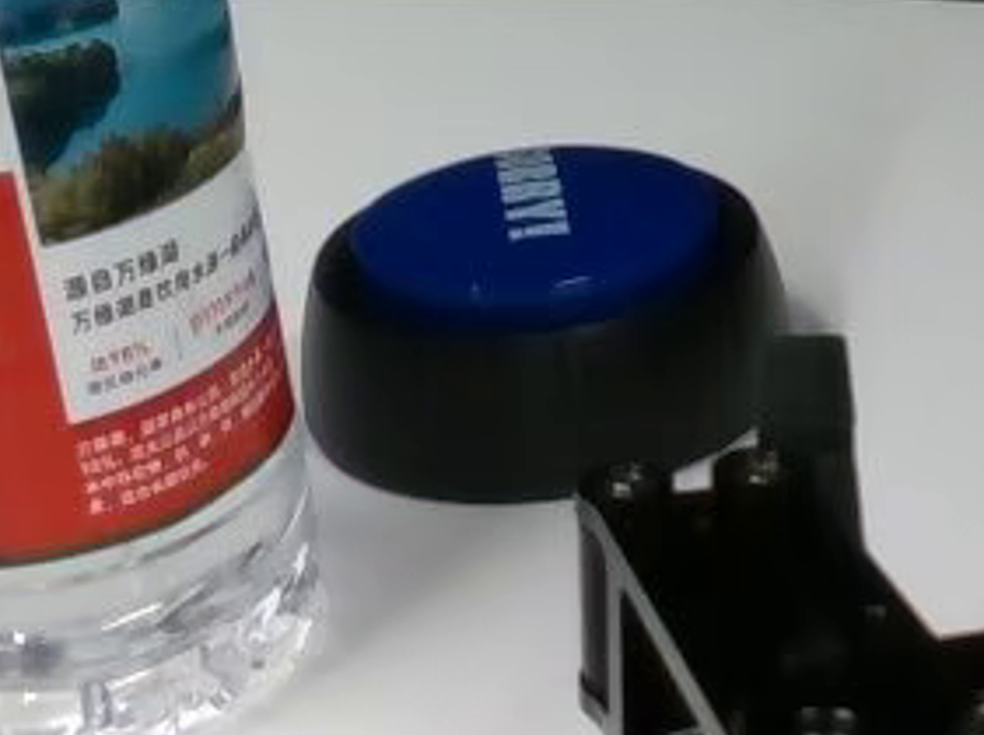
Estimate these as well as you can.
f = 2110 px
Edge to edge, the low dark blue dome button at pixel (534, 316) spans 0.080m.
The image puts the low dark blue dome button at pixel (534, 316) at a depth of 0.341m.
